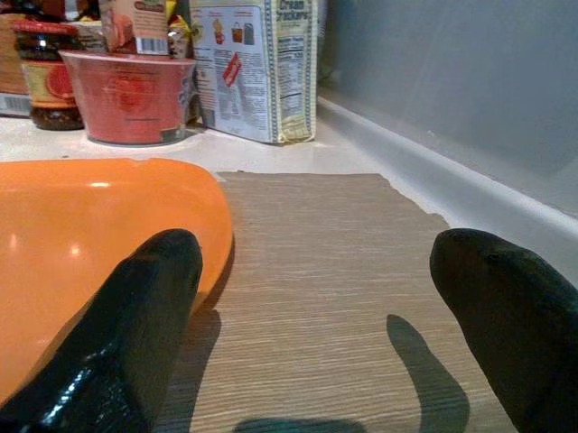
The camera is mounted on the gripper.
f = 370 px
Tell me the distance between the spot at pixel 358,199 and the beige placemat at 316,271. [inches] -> Around 4.3 inches.
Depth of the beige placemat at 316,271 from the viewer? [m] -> It's roughly 0.182 metres from the lens.
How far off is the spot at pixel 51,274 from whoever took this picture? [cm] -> That's 15.1 centimetres.
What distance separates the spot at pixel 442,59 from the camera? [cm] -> 28.9 centimetres from the camera.
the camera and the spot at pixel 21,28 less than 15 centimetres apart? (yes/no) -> No.
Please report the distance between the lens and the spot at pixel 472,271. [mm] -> Roughly 84 millimetres from the viewpoint.
